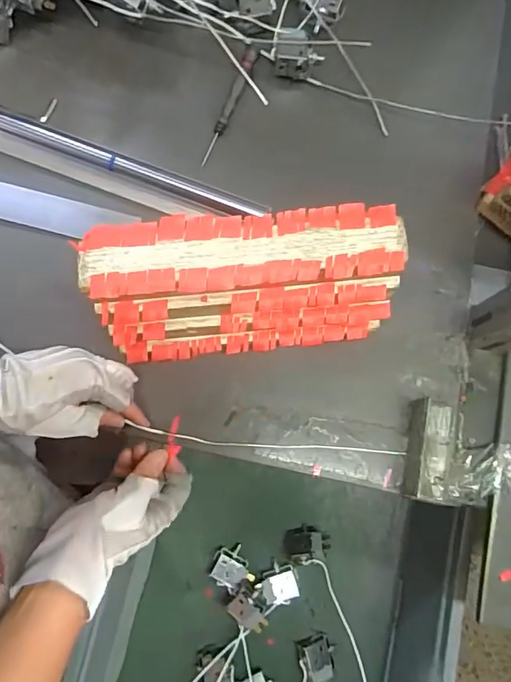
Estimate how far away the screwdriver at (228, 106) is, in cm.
50.2
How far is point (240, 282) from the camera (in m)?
0.36
